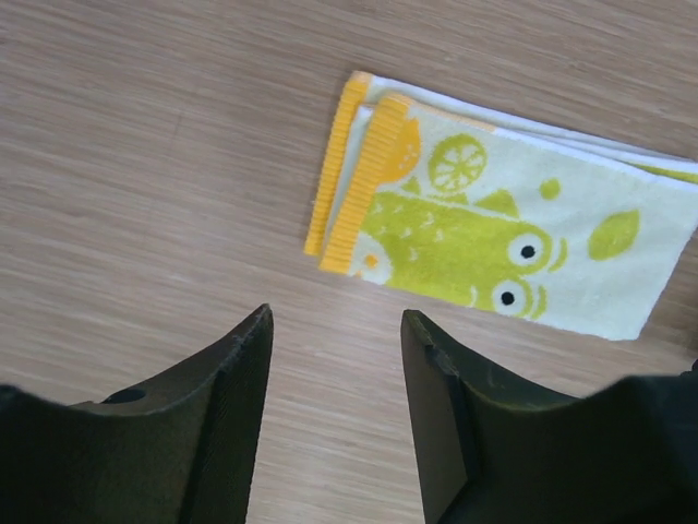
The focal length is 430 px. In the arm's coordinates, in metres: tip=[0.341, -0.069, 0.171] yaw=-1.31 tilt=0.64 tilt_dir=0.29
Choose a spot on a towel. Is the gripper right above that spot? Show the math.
Towel: at (473, 206)
Spot straight below the gripper: (346, 241)
Offset right in the image: about 0.086 m
Offset up in the image: about 0.024 m
Image right, in the arm's axes = (cos(yaw), sin(yaw)) = (cos(-1.31), sin(-1.31)) = (0.258, -0.966)
Image up, in the arm's axes = (-sin(yaw), cos(yaw)) = (0.966, 0.258)
Move = offset right * image right + offset up * image up = 0.086 * (0.258, -0.966) + 0.024 * (0.966, 0.258) = (0.045, -0.077) m
Goal = tip + move = (0.341, -0.069) + (0.045, -0.077) = (0.386, -0.146) m
Length of the move = sqrt(0.045^2 + (-0.077)^2) = 0.089 m
Lined up (within 0.02 m)? 0.089 >= 0.02, so no
